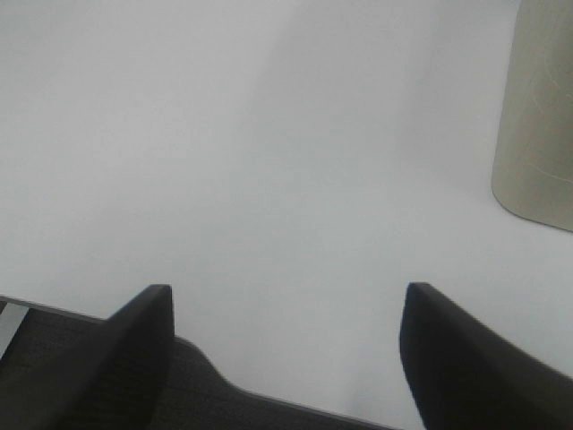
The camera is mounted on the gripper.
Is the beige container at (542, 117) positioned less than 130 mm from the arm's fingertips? no
